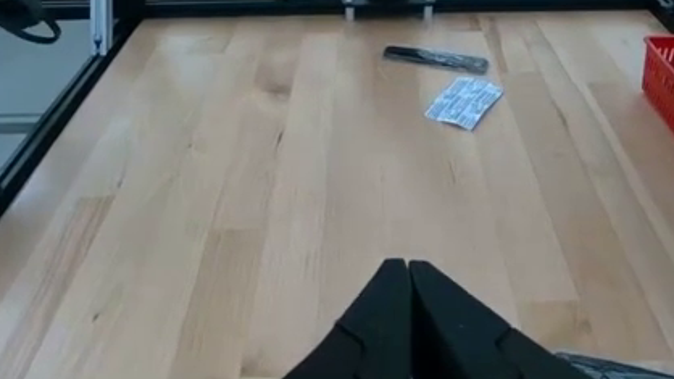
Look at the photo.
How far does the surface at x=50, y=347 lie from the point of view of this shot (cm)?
36.1 cm.
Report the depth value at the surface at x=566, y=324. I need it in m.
0.350 m.
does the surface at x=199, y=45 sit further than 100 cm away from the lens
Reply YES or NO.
NO.
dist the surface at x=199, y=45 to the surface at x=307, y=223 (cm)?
35.9 cm.
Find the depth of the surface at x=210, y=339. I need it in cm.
35.8 cm.
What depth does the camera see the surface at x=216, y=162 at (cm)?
50.1 cm.
